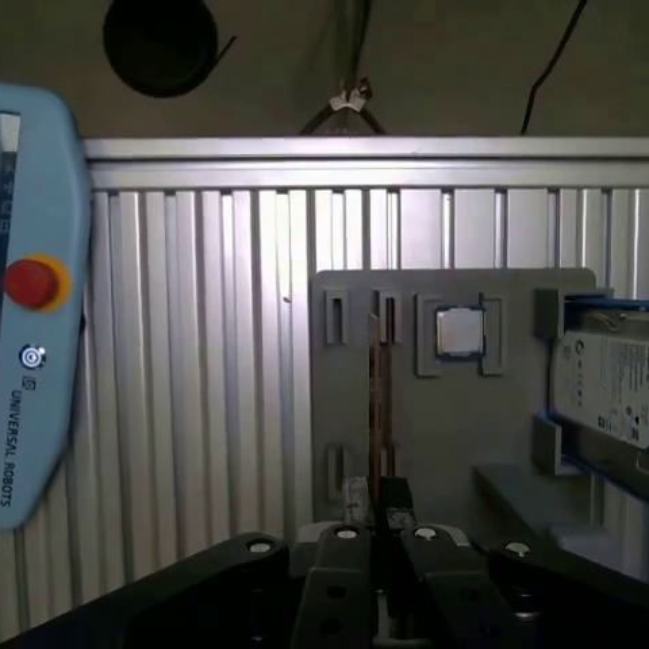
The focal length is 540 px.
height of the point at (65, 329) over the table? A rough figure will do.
3 cm
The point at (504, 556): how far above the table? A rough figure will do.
29 cm
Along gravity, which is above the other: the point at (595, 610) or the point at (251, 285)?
the point at (595, 610)
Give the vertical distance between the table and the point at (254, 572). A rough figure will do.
29 cm
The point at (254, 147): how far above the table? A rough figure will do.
0 cm
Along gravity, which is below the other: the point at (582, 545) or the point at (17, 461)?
the point at (17, 461)
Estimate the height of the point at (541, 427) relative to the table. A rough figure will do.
2 cm
